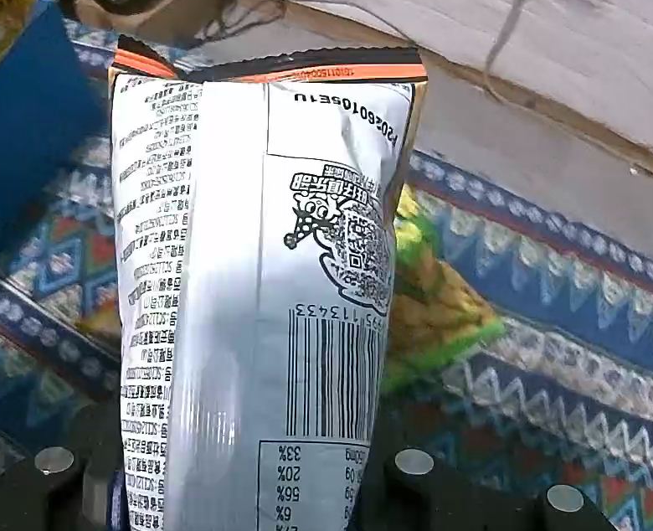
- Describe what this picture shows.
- A silver-backed packet covered in printed text is close to the camera between dark gripper parts, with a green and yellow packet and patterned fabric behind it.
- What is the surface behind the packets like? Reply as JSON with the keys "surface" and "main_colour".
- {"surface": "patterned fabric", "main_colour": "blue"}
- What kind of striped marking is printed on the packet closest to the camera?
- It has a black barcode made of parallel lines.
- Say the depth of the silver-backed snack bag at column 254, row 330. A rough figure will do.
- about 7 cm
